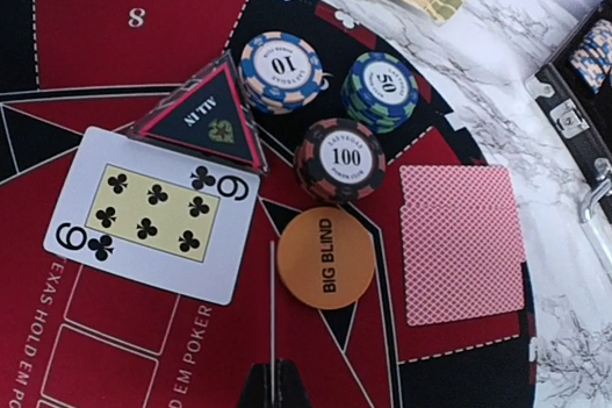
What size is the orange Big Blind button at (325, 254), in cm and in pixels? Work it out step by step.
True size ≈ 4.8 cm
Edge pixels: (325, 207), (325, 308)
Apparent size = 308 - 207 = 101 px
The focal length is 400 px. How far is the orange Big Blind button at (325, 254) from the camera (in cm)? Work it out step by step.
Depth = focal length * true size / apparent size = 400 * 4.8 / 101 = 19.0 cm
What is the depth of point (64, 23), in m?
0.197
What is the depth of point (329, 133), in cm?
18.5
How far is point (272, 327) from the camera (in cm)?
16.8
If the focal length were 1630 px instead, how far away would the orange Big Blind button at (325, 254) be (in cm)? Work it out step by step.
Depth = focal length * true size / apparent size = 1630 * 4.8 / 101 = 77.5 cm
